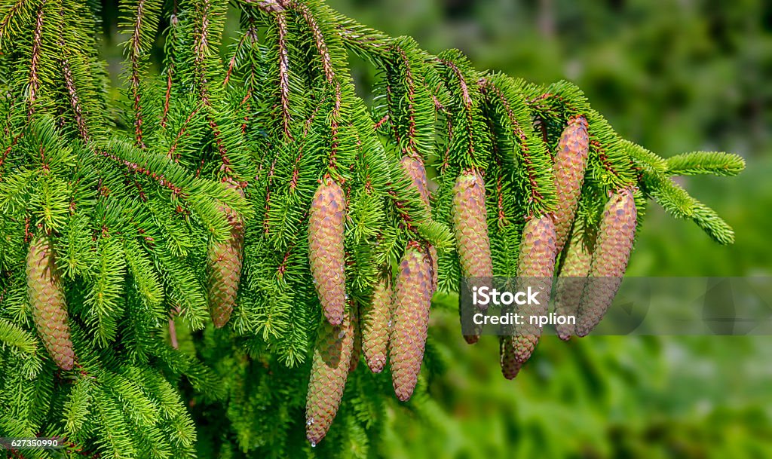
How much distance separates the camera from the brown pine cone at pixel (x=410, y=319) in centimeters? Answer in JSON.
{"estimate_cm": 77.9}
What's the depth to the hanging pine cone at pixel (x=473, y=234) in centimeters? Answer in JSON.
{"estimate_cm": 82.4}
please estimate depth for the spot at (x=498, y=88)
(in centimeters) Answer in JSON.
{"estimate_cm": 84.6}
In this image, is the spot at (x=186, y=86) over 45cm away from the camera? Answer in JSON.
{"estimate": true}
So how far away from us is the spot at (x=82, y=84) in this picture in centimeters? Answer in JSON.
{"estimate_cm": 84.1}
